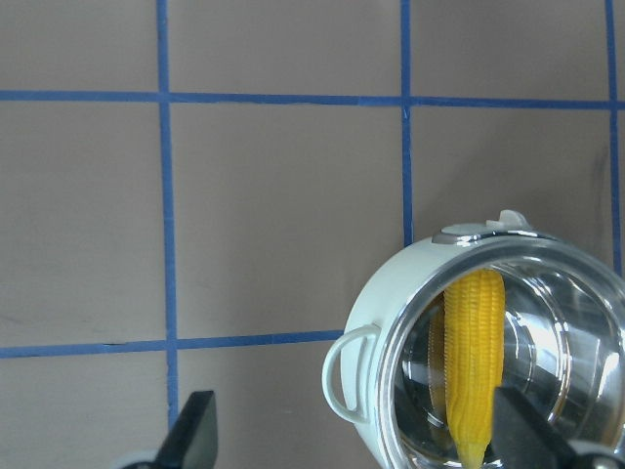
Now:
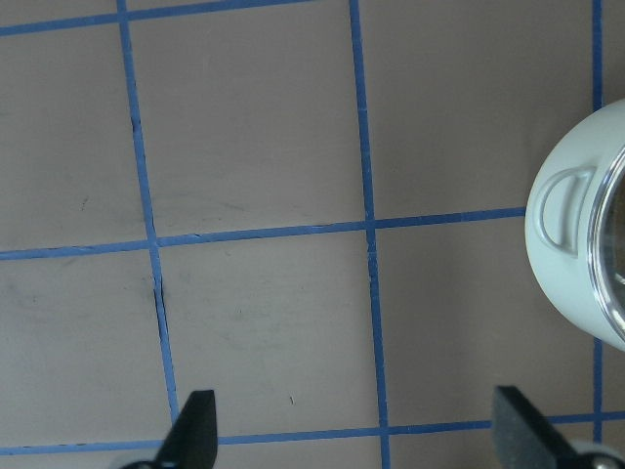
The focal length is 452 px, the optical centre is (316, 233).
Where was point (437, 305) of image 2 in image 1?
[242, 437]
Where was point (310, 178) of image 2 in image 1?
[104, 289]
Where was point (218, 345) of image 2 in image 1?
out of view
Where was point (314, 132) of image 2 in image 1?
[113, 239]
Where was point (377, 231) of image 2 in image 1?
[179, 351]
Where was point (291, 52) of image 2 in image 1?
[93, 152]
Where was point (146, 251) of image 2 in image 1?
out of view
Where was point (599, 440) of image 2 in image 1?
out of view
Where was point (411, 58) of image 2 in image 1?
[224, 170]
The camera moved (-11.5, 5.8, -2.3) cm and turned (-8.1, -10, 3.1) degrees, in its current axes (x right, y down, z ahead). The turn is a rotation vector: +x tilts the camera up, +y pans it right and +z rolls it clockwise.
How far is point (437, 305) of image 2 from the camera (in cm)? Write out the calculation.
Match in image 1: (242, 437)
Lens distortion: small
Corrected for the turn = (242, 437) rotated by (8.1, 10, -3.1) degrees = (332, 364)
Shift in x = 332 − 437 = -105 px
Pixels from centre = 332 − 316 = 16 px
Depth = (focal length × move right − pixels from centre × move ahead) / shift = (452 × (-11.5) − 16 × (-2.3)) / (-105) = (-5198 − (-36.8)) / (-105) = -5161.2 / (-105) = 49.2 cm
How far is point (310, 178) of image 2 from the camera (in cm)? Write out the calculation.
Match in image 1: (104, 289)
Lens distortion: small
Corrected for the turn = (104, 289) rotated by (8.1, 10, -3.1) degrees = (197, 232)
Shift in x = 197 − 310 = -113 px
Pixels from centre = 197 − 316 = -119 px
Depth = (focal length × move right − pixels from centre × move ahead) / shift = (452 × (-11.5) − (-119) × (-2.3)) / (-113) = (-5198 − 273.7) / (-113) = -5471.7 / (-113) = 48.4 cm
